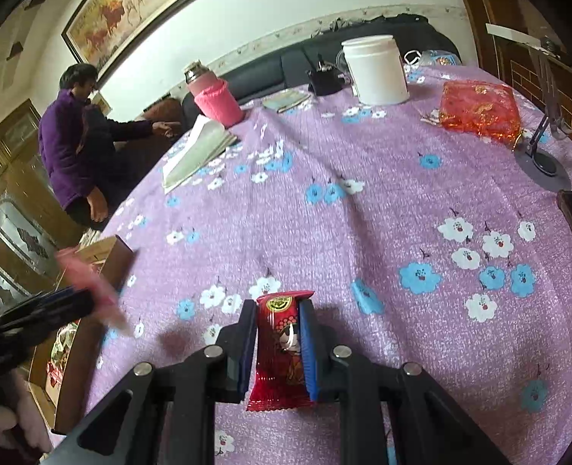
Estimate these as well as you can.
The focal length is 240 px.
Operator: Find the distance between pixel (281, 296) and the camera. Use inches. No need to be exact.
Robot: 5 inches
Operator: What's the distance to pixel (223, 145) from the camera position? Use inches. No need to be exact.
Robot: 16 inches
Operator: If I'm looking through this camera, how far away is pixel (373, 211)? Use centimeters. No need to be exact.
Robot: 18 centimeters
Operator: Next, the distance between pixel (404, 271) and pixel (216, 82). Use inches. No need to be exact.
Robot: 20 inches
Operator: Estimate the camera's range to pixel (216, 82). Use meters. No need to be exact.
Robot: 0.43 meters
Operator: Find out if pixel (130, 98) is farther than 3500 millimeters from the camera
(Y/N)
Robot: N
